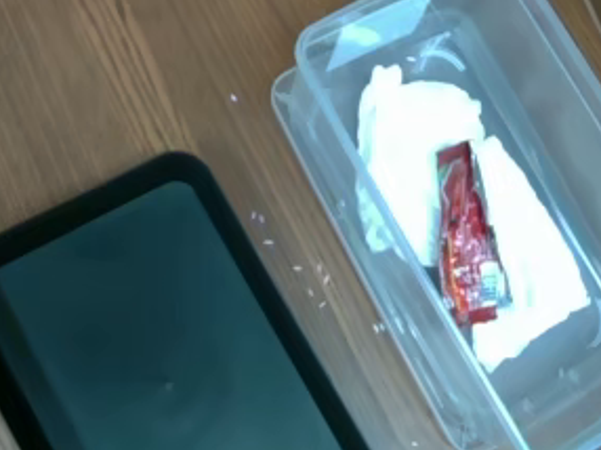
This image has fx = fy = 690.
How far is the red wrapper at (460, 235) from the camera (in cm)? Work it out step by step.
Physical size ~ 12.8 cm
Opposite edges: (439, 154), (483, 320)
Apparent size = sqrt((483 - 439)**2 + (320 - 154)**2) = 172 px
Depth = focal length * physical size / apparent size = 690 * 12.8 / 172 = 51.3 cm
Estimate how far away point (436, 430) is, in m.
0.50
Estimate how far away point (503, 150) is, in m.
0.54
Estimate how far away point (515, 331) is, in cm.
52.0
